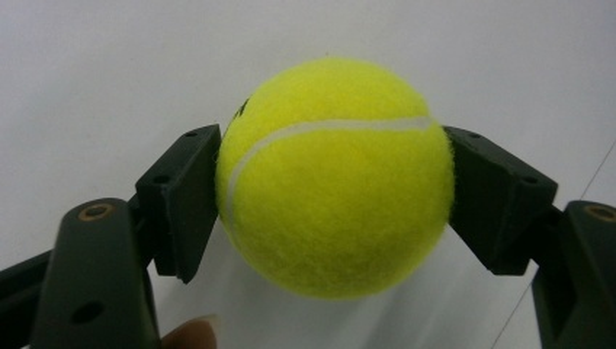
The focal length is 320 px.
what is distance of the tennis ball at (334, 170) to the camera
Reply in plain English. Answer: Relative to the camera, the tennis ball at (334, 170) sits at a depth of 0.071 meters.
Planning a pinch grasp on the tennis ball at (334, 170): how wide is it? Reply in plain English. Answer: The width of the tennis ball at (334, 170) is 0.062 meters.
